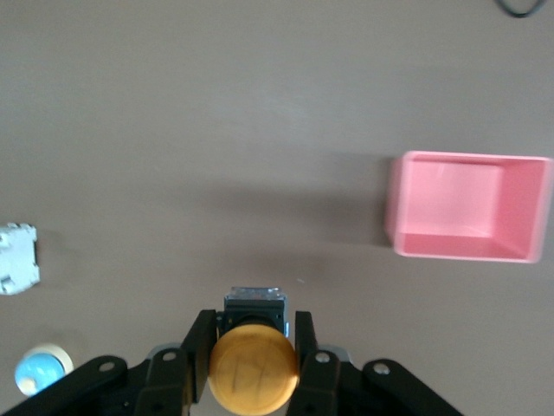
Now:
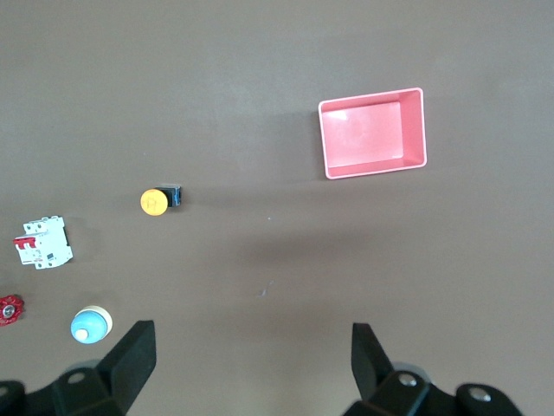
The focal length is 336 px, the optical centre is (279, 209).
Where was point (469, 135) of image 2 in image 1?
out of view
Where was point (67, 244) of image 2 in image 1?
[35, 263]
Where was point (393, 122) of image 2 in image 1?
[486, 190]
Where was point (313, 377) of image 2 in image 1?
out of view
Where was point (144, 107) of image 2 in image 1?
[169, 109]
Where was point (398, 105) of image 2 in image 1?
[501, 170]
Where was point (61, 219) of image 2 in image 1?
[33, 231]
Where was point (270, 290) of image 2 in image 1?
hidden
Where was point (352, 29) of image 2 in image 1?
[459, 61]
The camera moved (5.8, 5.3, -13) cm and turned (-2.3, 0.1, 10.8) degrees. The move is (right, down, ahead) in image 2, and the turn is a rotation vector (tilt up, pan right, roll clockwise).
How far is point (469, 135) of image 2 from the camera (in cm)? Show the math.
Match in image 1: out of view, so can't triangulate
Depth by eye ≈ 53.5 cm
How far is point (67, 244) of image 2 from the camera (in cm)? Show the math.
Match in image 1: (35, 263)
Lens distortion: small
With the camera's turn undone = (35, 263) rotated by (2.3, -0.1, -10.8) degrees = (49, 294)
Disparity in y = 294 - 244 = 50 px
Pixels from centre = 294 - 209 = 85 px
Depth = (focal length * move down - pixels from centre * move ahead) / disparity = (336 * 5.3 - 85 * (-13)) / 50 = (1780.8 - (-1105)) / 50 = 2885.8 / 50 = 57.7 cm
